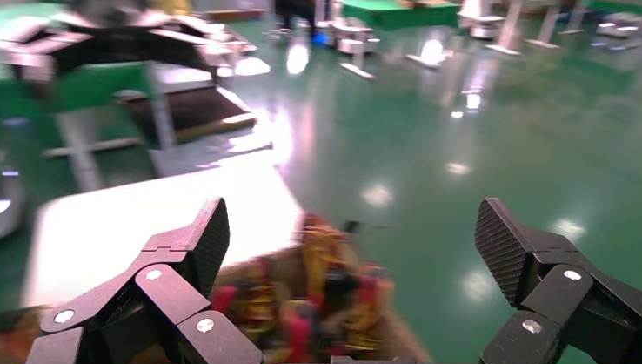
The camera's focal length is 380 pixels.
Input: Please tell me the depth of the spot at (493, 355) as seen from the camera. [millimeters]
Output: About 70 mm.
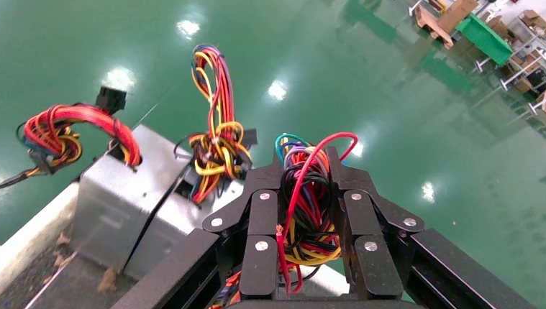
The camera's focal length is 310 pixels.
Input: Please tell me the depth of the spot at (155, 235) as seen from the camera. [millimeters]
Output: About 290 mm.
